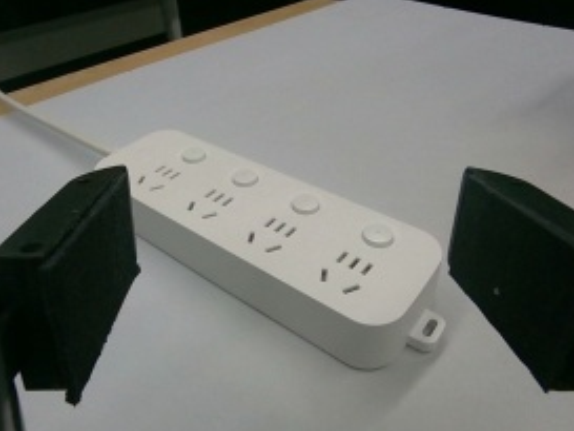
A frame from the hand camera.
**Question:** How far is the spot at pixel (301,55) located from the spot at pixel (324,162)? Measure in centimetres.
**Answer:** 21.9 centimetres

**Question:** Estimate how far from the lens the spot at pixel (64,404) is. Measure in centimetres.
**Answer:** 18.7 centimetres

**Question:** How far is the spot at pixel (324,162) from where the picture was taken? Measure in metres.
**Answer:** 0.330 metres

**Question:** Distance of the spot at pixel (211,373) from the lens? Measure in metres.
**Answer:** 0.200 metres

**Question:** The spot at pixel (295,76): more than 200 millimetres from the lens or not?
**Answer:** yes

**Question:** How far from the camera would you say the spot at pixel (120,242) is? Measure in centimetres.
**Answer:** 9.8 centimetres

